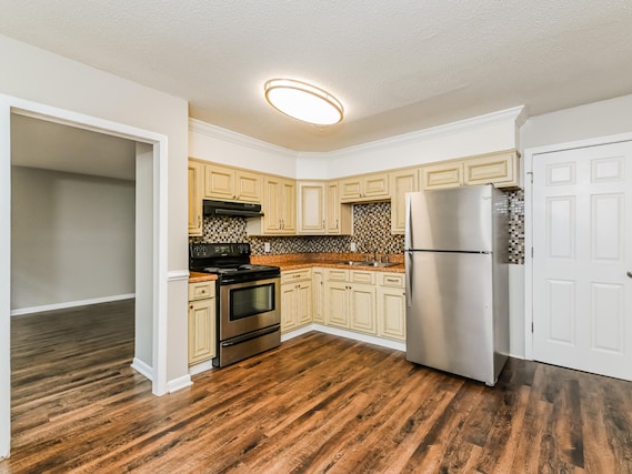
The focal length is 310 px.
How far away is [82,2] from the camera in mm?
1663

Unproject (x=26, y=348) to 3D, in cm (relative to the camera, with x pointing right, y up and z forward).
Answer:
(-332, -128, 375)

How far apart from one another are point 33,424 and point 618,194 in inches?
194

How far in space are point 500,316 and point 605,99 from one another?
85.5 inches

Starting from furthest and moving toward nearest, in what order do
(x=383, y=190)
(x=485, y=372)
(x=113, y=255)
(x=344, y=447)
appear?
(x=113, y=255)
(x=383, y=190)
(x=485, y=372)
(x=344, y=447)

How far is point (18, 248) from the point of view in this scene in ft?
17.7

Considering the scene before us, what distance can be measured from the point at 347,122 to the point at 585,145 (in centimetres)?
227

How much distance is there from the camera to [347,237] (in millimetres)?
4630

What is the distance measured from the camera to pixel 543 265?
302 centimetres

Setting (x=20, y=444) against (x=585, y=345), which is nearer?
(x=20, y=444)

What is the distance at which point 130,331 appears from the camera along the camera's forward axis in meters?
4.43

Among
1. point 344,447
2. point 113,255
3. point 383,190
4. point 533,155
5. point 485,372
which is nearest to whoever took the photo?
point 344,447

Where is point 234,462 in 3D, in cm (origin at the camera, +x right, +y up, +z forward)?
(-46, -128, 180)

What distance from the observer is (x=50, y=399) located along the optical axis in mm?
2576

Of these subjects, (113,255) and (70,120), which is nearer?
(70,120)

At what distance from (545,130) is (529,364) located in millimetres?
2342

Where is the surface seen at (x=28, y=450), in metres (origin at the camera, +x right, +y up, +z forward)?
(-1.73, -1.29, 1.97)

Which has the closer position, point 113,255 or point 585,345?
point 585,345

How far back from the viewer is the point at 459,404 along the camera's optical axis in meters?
2.32

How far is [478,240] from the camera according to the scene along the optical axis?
263cm

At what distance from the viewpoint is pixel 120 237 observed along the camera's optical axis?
6593 mm

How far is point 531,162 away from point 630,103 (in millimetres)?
834

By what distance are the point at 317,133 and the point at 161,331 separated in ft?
8.37
